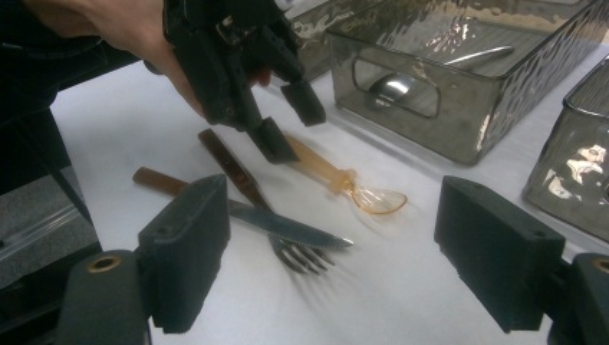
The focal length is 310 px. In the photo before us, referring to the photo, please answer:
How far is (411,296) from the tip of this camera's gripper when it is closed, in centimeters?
10.7

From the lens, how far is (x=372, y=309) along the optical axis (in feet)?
0.58

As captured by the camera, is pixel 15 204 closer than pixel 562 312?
No

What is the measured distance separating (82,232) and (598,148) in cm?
138.6

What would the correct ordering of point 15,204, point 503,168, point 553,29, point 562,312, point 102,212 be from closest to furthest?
point 562,312 < point 503,168 < point 102,212 < point 553,29 < point 15,204

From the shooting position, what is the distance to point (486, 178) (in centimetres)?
22.9

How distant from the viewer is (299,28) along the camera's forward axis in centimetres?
31.7

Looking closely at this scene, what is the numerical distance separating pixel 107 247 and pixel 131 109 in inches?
8.12

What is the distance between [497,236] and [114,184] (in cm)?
30.8

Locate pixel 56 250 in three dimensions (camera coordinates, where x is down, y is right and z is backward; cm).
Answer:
(27.5, -87.0, -108.9)

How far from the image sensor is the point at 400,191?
23.3 centimetres

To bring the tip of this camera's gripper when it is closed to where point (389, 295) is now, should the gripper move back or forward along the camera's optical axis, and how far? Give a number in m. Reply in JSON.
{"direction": "forward", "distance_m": 0.069}

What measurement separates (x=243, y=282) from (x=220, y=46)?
0.15m

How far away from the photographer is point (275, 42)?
22.5 centimetres

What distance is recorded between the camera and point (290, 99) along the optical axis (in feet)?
0.86

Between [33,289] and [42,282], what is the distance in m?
0.01

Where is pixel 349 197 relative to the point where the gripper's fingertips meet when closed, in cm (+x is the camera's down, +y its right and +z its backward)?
(1.2, 2.6, -12.4)

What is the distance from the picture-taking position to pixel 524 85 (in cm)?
22.1

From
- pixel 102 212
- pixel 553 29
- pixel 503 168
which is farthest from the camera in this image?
pixel 553 29

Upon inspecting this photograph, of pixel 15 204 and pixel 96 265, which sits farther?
pixel 15 204

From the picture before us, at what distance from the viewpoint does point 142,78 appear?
17.26 inches

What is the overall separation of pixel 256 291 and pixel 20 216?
4.960 feet

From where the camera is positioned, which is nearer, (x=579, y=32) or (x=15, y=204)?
(x=579, y=32)

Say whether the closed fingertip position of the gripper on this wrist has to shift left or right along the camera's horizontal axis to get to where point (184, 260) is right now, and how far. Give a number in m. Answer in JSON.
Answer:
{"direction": "left", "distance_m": 0.034}

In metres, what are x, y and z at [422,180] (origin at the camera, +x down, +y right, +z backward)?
(0.006, 0.090, -0.237)

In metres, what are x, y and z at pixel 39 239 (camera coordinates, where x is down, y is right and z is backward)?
(0.245, -0.972, -1.138)

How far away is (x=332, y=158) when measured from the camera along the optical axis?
269mm
